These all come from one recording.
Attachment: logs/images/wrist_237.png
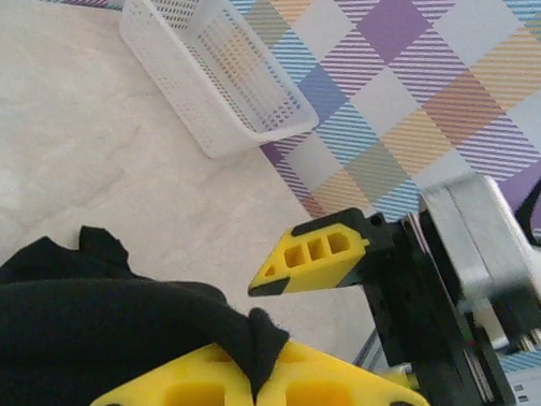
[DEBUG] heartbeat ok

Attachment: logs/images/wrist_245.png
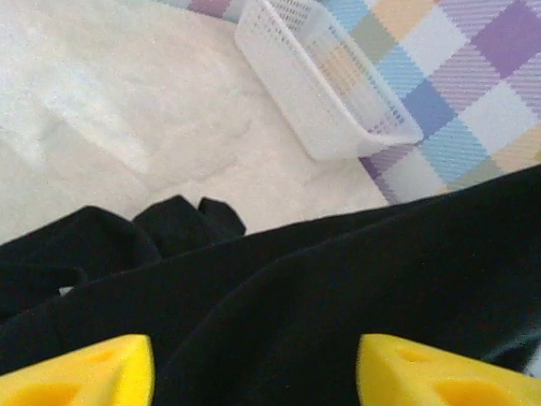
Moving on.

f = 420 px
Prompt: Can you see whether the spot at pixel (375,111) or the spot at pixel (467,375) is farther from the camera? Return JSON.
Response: {"estimate": "spot at pixel (375,111)"}

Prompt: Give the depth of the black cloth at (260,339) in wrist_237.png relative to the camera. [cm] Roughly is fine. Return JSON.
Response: {"estimate_cm": 8}

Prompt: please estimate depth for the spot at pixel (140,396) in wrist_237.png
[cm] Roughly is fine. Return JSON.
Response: {"estimate_cm": 6}

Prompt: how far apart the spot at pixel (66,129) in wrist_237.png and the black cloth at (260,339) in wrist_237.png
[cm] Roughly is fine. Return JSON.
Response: {"estimate_cm": 51}

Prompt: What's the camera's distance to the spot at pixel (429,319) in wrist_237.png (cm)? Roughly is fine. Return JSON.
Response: {"estimate_cm": 20}

